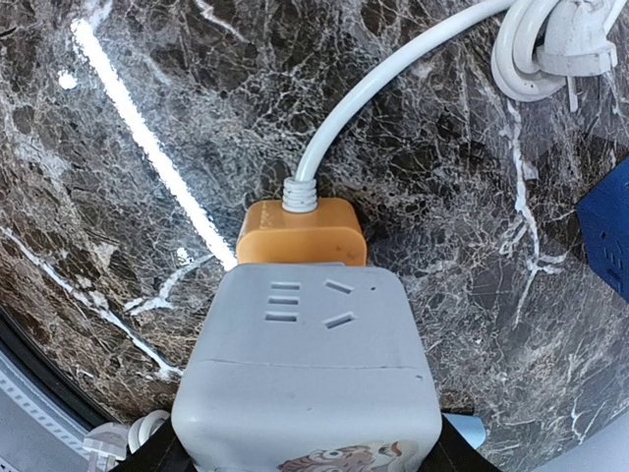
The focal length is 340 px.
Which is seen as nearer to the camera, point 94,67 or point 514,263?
point 94,67

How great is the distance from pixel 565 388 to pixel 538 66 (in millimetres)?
282

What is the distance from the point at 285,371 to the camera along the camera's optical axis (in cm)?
6.5

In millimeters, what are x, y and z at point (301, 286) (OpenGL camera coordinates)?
(-1, -13, -90)

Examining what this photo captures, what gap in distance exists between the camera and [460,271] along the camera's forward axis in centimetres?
16.4

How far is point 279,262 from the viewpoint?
0.12m

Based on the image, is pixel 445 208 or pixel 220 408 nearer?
pixel 220 408

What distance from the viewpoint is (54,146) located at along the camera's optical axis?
5.14 inches

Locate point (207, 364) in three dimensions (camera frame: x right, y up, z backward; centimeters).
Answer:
(-2.0, -2.7, -6.5)

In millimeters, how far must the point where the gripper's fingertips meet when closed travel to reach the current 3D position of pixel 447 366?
143

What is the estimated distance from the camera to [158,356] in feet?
0.62

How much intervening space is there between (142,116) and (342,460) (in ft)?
0.47

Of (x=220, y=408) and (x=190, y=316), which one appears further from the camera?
(x=190, y=316)

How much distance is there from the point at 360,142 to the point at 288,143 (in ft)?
0.10

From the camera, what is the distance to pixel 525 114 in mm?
127

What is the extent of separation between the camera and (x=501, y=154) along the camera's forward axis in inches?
5.38

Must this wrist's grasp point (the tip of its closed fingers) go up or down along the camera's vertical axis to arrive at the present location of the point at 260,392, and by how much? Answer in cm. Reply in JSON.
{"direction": "up", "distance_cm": 2.2}

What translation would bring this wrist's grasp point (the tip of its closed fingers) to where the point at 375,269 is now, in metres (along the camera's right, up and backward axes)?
(0.020, 0.042, -0.003)

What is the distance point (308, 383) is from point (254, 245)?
6.6 centimetres

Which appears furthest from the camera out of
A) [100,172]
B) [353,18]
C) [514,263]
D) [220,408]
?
[514,263]

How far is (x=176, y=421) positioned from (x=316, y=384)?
0.03 metres

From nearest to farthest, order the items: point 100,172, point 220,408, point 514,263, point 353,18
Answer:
point 220,408 → point 353,18 → point 100,172 → point 514,263

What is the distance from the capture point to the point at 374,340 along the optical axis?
0.237 ft

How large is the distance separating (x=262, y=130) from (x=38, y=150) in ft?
0.39

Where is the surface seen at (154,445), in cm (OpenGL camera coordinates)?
(-3.5, -4.9, -6.3)

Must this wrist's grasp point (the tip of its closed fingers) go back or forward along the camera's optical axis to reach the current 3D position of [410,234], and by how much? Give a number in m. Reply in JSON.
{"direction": "forward", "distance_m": 0.061}

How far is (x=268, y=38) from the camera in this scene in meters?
0.12
